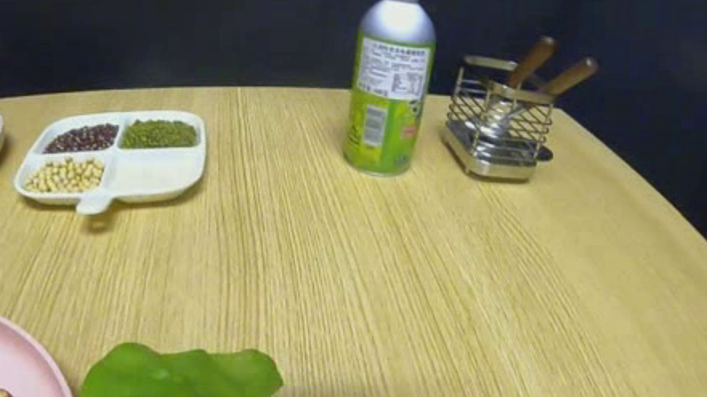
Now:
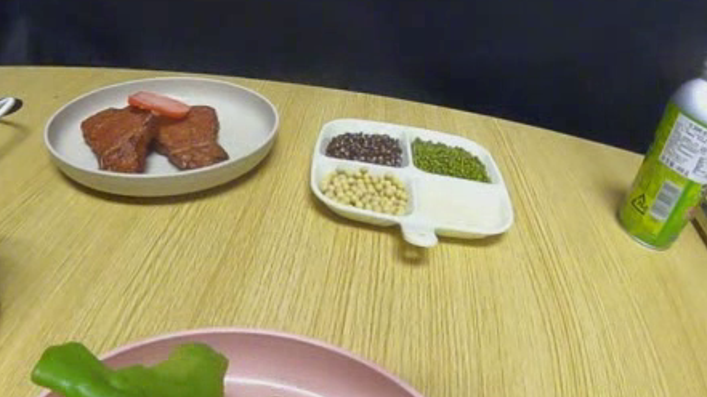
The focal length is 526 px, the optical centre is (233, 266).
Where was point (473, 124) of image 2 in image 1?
[213, 96]
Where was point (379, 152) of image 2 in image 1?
[93, 141]
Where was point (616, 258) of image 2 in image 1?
[329, 192]
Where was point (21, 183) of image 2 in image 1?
out of view
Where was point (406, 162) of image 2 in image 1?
[113, 144]
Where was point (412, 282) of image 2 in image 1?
[93, 248]
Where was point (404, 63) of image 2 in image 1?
[153, 54]
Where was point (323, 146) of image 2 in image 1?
[41, 146]
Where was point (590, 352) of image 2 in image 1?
[272, 285]
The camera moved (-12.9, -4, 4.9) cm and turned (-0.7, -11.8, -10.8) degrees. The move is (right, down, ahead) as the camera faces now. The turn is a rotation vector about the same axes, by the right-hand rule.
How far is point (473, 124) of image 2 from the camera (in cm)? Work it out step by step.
Match in image 1: (213, 96)
Lens distortion: too large to triangulate
Depth ≈ 51.7 cm
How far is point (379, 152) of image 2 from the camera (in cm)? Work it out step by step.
Match in image 1: (93, 141)
Lens distortion: too large to triangulate
Depth ≈ 41.7 cm
